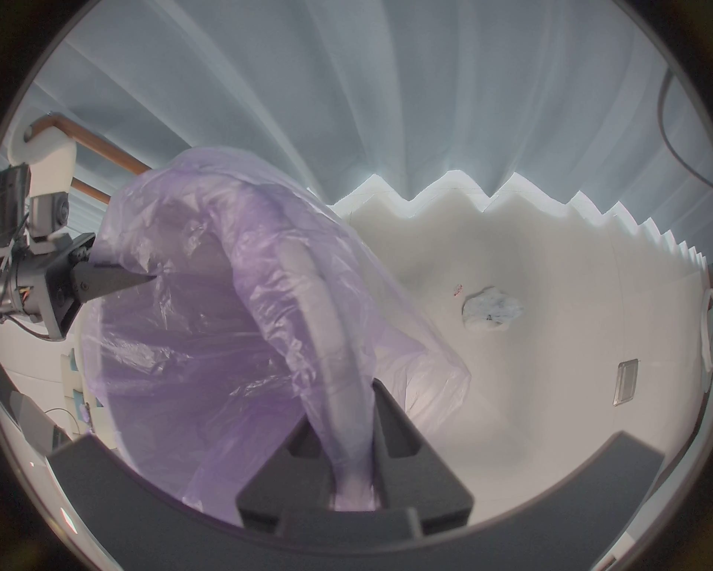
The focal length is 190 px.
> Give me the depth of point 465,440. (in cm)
Approximately 32.9 cm.
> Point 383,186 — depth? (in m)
Approximately 0.511 m.
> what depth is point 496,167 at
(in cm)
Approximately 32.5 cm.
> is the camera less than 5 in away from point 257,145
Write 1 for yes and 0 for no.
0
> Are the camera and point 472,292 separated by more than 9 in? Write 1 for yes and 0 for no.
1
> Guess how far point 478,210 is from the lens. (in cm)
Approximately 43.5 cm.
